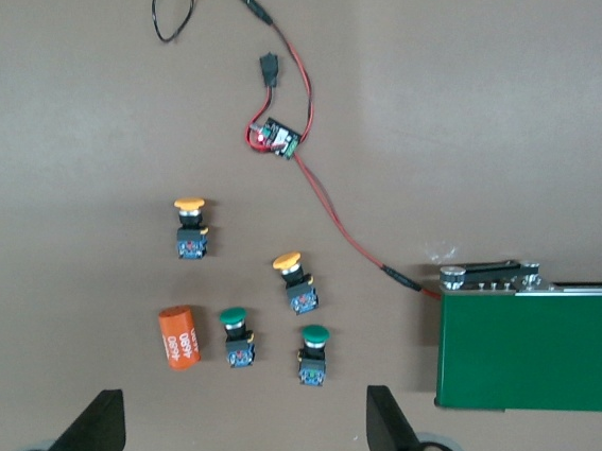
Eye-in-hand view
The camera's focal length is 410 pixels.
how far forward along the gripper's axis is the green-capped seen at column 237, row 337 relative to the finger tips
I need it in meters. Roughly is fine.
About 0.40m, forward only.
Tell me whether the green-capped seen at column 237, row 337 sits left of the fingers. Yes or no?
yes
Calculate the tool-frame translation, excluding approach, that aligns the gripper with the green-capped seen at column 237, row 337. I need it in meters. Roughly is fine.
It's 0.04m left and 0.11m down in the gripper's frame.
